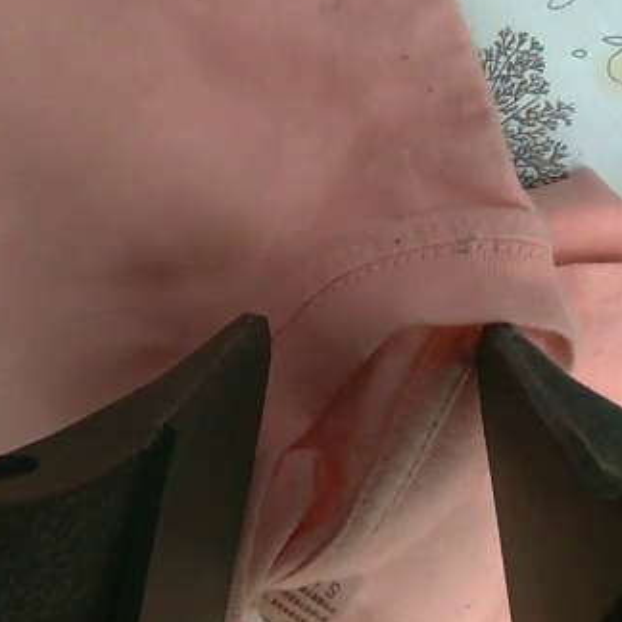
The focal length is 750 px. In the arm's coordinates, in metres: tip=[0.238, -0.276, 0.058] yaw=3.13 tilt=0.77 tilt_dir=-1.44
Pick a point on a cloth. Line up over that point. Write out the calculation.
Cloth: pixel (98, 125)
Spot straight below the gripper: (363, 334)
Gap right in the image ≈ -0.055 m
Gap up in the image ≈ 0.041 m
Image right, in the arm's axes = (cos(yaw), sin(yaw)) = (cos(3.13), sin(3.13)) = (-1.000, 0.012)
Image up, in the arm's axes = (-sin(yaw), cos(yaw)) = (-0.012, -1.000)
Move = gap right * image right + gap up * image up = -0.055 * (-1.000, 0.012) + 0.041 * (-0.012, -1.000) = (0.055, -0.042) m
New position = tip + move = (0.238, -0.276) + (0.055, -0.042) = (0.293, -0.318) m
Distance to move = sqrt(0.055^2 + (-0.042)^2) = 0.069 m
Lined up already (within 0.02 m)? 0.069 >= 0.02, so no
